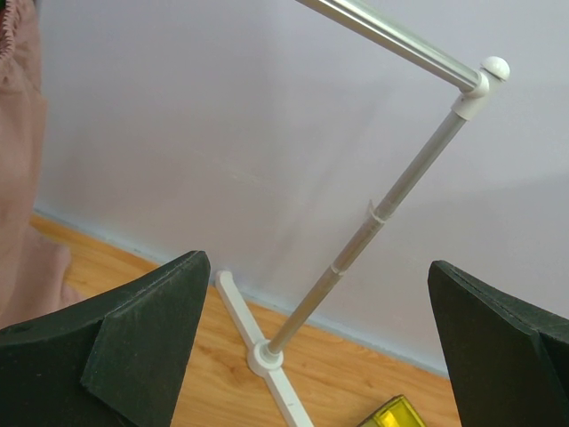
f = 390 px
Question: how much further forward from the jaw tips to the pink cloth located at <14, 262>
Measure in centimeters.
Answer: roughly 15 centimeters

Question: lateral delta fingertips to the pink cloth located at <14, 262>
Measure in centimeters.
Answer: 34 centimeters to the left

